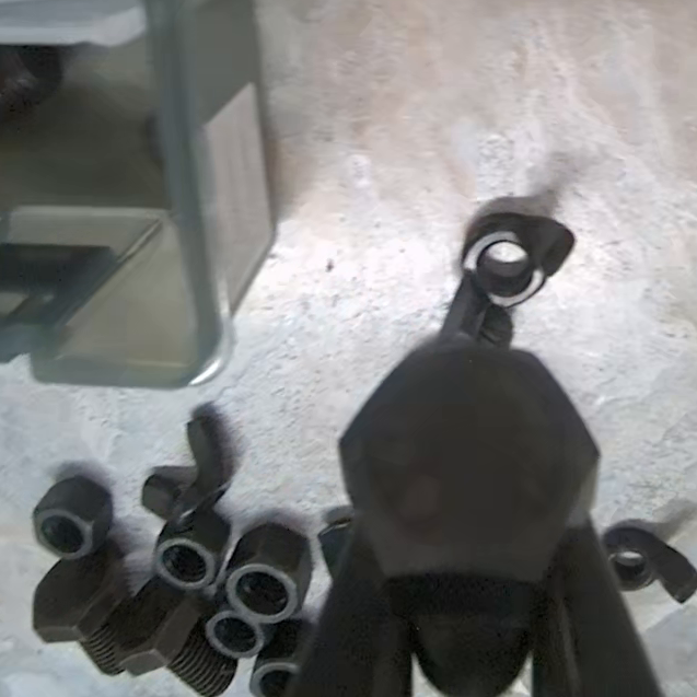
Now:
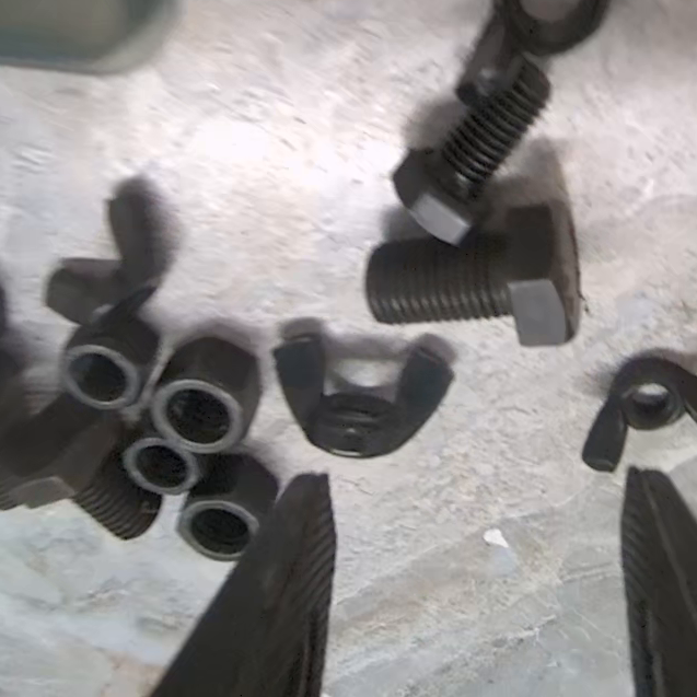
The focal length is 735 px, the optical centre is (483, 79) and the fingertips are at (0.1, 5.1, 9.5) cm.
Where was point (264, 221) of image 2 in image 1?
[306, 431]
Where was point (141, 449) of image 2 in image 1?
[219, 620]
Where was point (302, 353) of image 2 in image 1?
[341, 536]
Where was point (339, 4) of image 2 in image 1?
[352, 273]
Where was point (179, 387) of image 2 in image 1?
[247, 570]
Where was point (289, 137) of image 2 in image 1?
[322, 368]
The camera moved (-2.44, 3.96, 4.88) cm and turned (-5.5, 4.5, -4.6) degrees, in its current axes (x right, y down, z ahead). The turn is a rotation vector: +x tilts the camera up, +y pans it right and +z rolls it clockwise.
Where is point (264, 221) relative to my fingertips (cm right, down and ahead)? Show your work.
Same point in image 1: (306, 431)
Lens distortion: small, but non-square pixels can throw off triangulation
Estimated depth ≈ 16.6 cm
Right of the camera ≈ -4.9 cm
Down from the camera ≈ 3.0 cm
From the fingertips = (right, down, depth) - fingertips = (-4.9, 3.0, 16.6) - (0.1, 5.1, 9.5) = (-5.0, -2.1, 7.1) cm
Between the fingers? no
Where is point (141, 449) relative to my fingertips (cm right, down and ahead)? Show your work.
Same point in image 1: (219, 620)
Lens distortion: small, but non-square pixels can throw off triangulation
Estimated depth ≈ 18.4 cm
Right of the camera ≈ -8.5 cm
Down from the camera ≈ 8.6 cm
From the fingertips = (right, down, depth) - fingertips = (-8.5, 8.6, 18.4) - (0.1, 5.1, 9.5) = (-8.6, 3.5, 8.9) cm
Between the fingers? no
